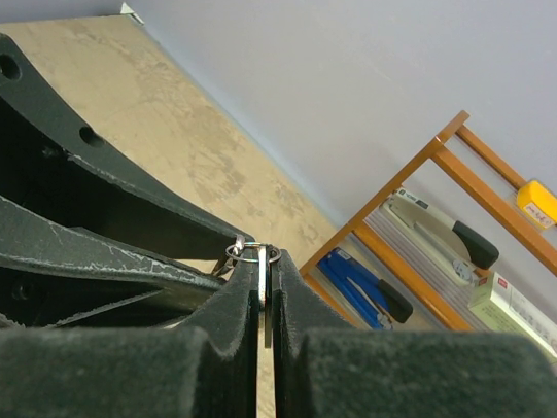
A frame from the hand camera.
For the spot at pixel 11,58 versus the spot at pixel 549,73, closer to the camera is the spot at pixel 11,58.
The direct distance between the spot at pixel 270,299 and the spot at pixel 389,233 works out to 441 millimeters.
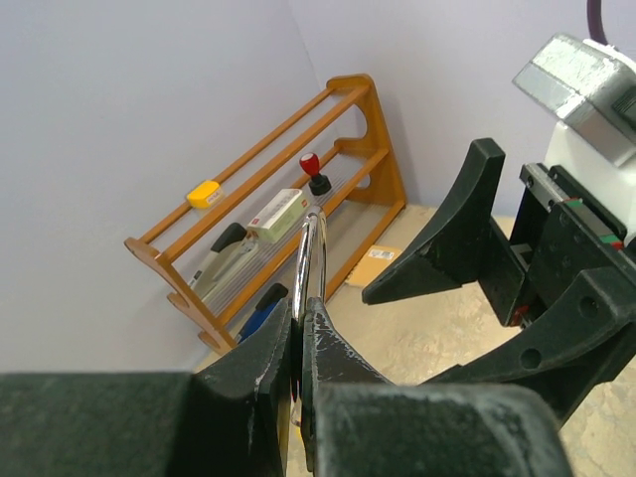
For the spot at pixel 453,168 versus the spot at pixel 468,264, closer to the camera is the spot at pixel 468,264.
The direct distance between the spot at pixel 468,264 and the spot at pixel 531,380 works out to 89 millimeters.
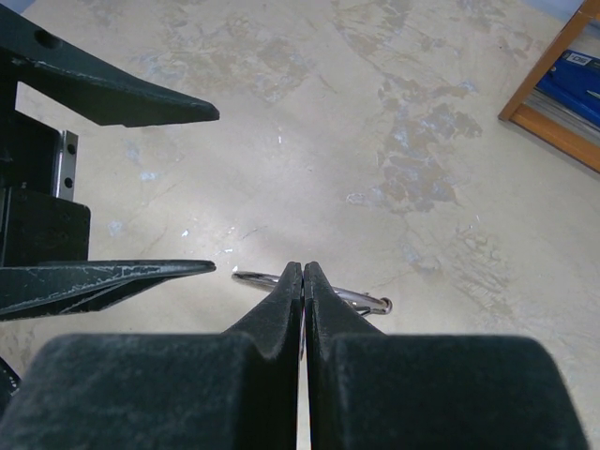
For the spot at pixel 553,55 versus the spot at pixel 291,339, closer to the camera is the spot at pixel 291,339.
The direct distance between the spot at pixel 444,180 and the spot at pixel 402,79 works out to 135 millimeters.
